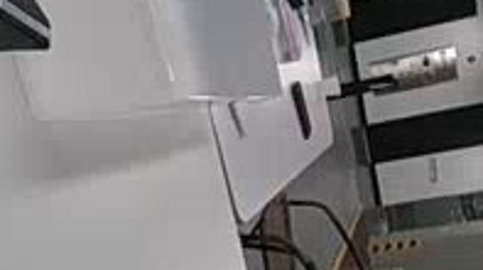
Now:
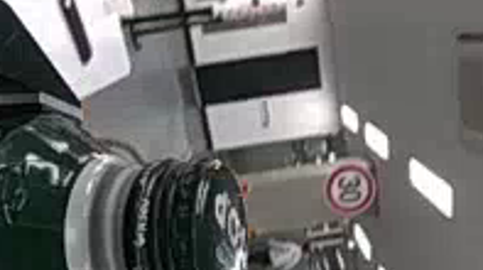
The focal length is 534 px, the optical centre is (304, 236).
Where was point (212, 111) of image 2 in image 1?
[380, 169]
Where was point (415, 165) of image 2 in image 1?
out of view
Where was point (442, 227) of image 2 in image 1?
out of view
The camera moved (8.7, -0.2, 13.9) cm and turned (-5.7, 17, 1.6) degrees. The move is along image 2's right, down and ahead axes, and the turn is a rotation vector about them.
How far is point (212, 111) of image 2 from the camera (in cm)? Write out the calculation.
In image 1: (380, 169)
Lens distortion: small
Corrected for the turn = (380, 169) rotated by (5.7, -17, -1.6) degrees = (217, 114)
Shift in x = 217 - 212 = 5 px, too small to triangulate
Depth by eye ≈ 854.8 cm
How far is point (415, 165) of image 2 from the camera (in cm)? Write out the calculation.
In image 1: out of view, so can't triangulate
Depth by eye ≈ 555.2 cm
